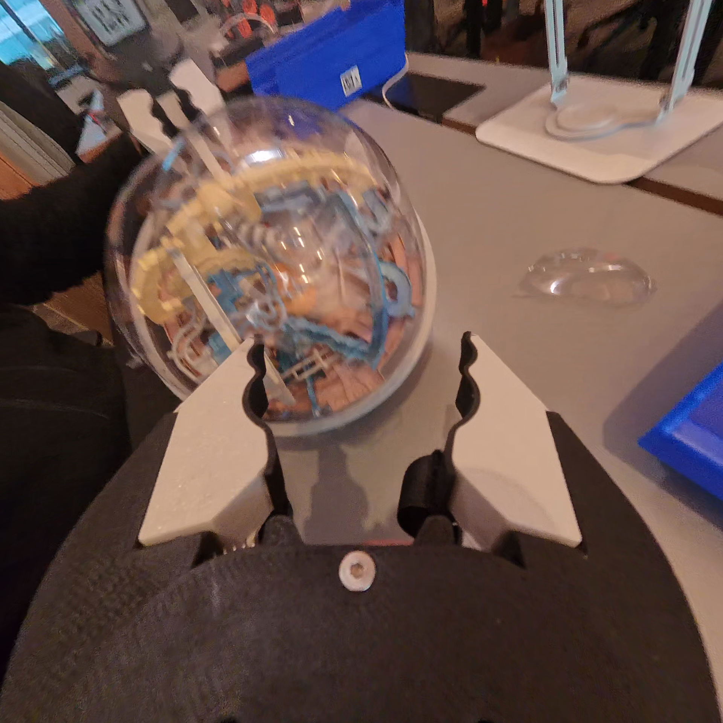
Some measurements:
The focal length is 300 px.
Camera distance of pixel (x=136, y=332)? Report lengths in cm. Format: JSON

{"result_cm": 17.4}

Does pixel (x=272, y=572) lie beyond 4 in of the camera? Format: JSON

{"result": false}

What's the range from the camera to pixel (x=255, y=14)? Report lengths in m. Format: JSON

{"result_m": 0.797}

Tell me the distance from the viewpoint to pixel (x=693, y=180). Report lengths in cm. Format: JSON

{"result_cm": 28.7}

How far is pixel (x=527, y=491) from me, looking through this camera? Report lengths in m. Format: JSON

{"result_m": 0.066}

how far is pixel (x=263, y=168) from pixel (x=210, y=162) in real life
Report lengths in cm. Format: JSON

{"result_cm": 3.1}

